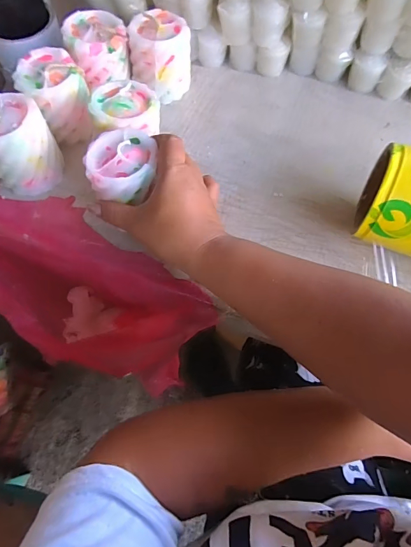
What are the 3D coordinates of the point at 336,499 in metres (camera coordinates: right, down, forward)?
(0.123, 0.214, 0.353)

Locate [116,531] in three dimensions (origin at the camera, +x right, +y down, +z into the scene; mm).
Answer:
(-52, 152, 219)

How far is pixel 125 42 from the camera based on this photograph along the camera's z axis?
0.41m

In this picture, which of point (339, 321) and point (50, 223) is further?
point (50, 223)

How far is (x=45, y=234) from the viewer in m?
0.38

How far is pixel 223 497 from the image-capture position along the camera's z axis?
26.9cm

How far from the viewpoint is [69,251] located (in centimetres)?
37.8

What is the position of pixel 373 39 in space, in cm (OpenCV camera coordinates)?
(18.4, -25.6, 40.8)

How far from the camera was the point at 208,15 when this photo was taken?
16.73 inches

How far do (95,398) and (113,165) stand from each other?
2.831 ft

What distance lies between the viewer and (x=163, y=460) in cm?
25.9

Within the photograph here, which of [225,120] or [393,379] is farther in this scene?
[225,120]

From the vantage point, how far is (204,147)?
0.42m

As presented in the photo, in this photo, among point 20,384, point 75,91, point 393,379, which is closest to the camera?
point 393,379

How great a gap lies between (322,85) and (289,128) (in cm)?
9.3

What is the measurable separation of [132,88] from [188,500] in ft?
1.20

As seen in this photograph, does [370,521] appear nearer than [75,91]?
Yes

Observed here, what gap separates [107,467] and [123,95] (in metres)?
0.32

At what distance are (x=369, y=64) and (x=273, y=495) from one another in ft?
1.62

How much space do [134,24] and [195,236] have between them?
28.6cm

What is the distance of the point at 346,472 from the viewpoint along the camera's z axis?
0.41 m

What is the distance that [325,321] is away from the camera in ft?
0.79

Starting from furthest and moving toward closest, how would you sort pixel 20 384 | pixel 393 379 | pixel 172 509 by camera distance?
pixel 20 384 → pixel 172 509 → pixel 393 379
